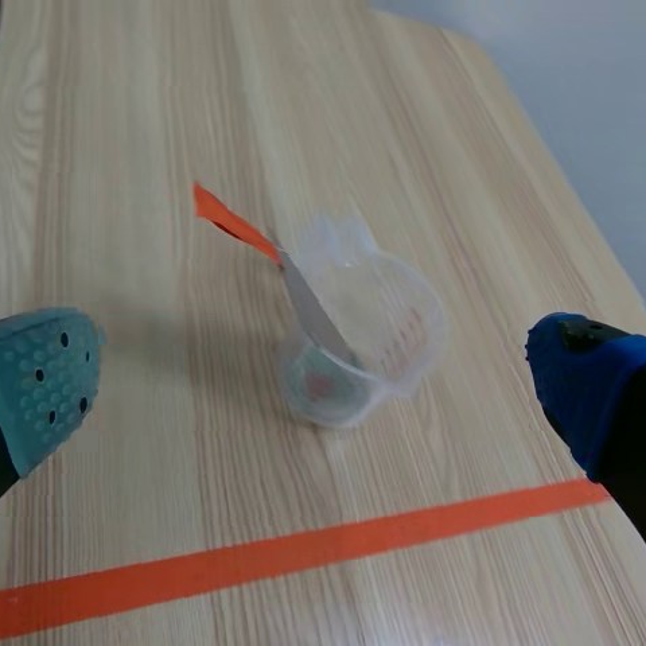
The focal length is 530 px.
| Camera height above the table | 30.9 centimeters. |
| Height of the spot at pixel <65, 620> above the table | 0.0 centimeters. |
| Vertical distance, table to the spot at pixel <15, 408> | 21.5 centimeters. |
